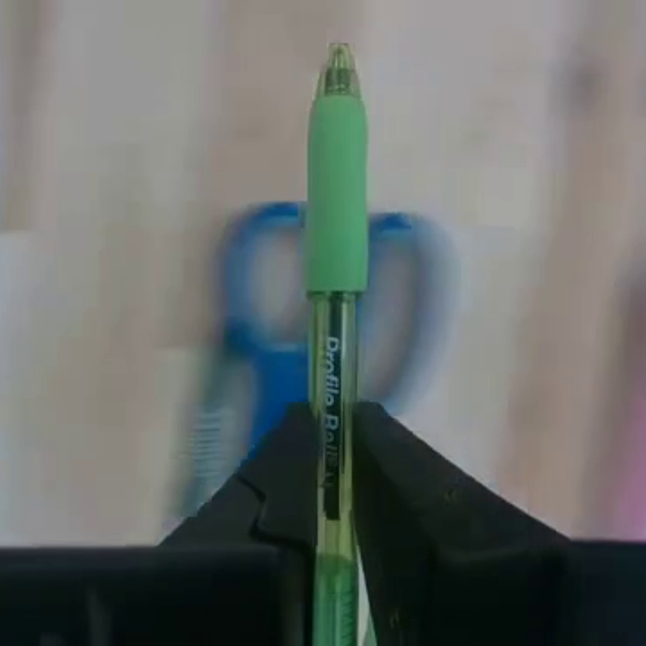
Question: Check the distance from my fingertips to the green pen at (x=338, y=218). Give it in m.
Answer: approx. 0.038 m

